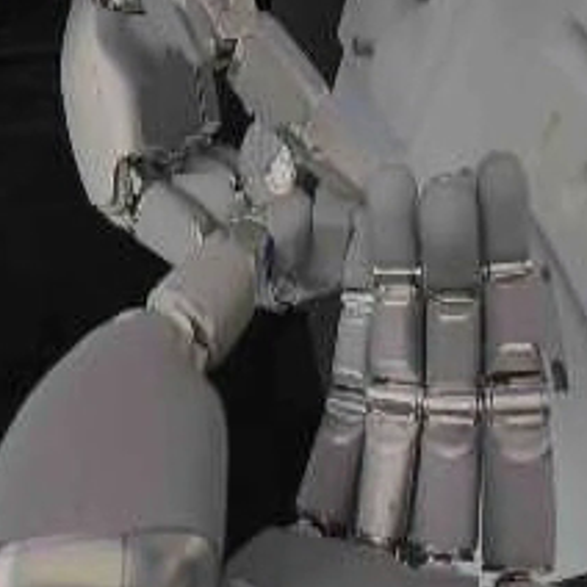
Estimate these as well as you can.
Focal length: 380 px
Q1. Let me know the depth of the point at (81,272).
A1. About 0.816 metres.

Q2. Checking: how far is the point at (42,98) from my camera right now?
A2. I'd say 1.134 metres.

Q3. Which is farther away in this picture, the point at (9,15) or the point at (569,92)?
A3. The point at (9,15).

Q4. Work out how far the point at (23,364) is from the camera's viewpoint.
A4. Somewhere near 0.661 metres.

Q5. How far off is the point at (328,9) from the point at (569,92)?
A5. It comes to 0.359 metres.

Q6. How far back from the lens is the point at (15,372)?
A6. Depth: 0.646 metres.

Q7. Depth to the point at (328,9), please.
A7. Maybe 0.413 metres.

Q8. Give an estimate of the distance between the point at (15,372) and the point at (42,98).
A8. That's roughly 0.928 metres.

